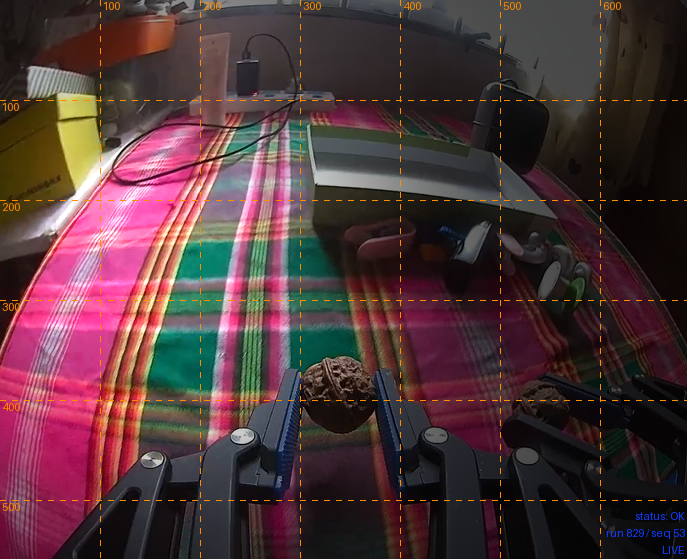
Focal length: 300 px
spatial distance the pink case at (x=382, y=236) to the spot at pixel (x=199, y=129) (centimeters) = 34
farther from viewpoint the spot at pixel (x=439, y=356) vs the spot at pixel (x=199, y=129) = spot at pixel (x=199, y=129)
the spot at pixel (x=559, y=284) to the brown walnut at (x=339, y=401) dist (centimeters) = 20
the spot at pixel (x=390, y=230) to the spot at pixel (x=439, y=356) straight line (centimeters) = 9
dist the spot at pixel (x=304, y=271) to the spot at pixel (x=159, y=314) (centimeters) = 10
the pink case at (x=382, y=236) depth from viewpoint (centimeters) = 21
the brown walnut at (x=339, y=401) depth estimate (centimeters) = 10
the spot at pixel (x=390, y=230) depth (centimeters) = 21
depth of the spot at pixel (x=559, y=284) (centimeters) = 19
